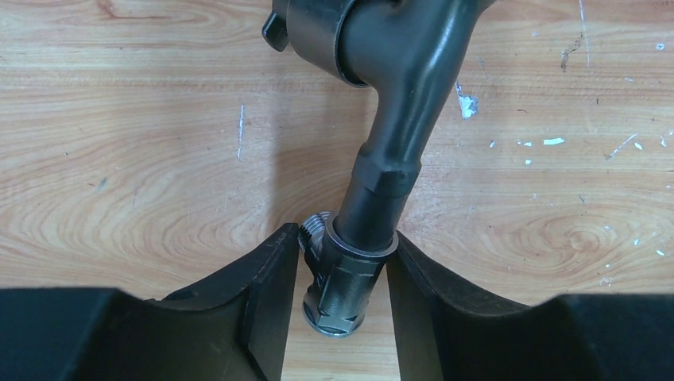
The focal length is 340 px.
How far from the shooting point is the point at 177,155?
0.14 m

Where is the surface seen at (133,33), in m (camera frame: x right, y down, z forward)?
(-0.080, -0.062, 0.130)

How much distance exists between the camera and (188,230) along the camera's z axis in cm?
15.0

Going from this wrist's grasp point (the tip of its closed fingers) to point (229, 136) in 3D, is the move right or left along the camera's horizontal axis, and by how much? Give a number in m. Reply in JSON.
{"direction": "left", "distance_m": 0.046}

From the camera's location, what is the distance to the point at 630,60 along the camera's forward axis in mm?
138

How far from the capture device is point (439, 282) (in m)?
0.09

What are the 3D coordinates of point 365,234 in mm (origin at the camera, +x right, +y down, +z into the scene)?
(7, 13, 108)

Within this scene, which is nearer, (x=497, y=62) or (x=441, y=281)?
(x=441, y=281)

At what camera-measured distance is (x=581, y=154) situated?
147 mm

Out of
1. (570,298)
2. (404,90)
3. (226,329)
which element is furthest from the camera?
(404,90)

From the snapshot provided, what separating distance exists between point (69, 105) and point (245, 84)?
0.234 feet

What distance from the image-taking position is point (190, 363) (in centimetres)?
5.4

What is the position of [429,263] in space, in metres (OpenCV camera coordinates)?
(0.026, 0.021, 0.103)

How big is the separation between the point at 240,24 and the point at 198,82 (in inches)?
1.10

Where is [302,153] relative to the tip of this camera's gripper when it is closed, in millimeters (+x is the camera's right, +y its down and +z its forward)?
(-16, -35, -6)

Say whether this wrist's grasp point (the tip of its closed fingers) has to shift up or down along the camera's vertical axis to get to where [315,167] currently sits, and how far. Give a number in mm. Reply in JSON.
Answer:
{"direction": "up", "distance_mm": 30}

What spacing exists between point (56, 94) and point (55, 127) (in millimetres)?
13

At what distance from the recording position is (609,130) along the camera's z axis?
5.70 inches

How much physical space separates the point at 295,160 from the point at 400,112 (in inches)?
2.61

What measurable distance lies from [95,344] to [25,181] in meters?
0.15

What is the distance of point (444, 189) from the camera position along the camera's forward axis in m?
0.15

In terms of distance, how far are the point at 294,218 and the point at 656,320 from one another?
0.13 m

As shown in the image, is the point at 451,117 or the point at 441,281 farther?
the point at 451,117

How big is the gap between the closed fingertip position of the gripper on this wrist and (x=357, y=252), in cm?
3.9

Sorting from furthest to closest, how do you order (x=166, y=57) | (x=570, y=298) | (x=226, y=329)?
(x=166, y=57), (x=226, y=329), (x=570, y=298)

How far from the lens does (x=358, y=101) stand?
0.456 ft

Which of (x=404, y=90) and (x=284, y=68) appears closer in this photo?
(x=404, y=90)
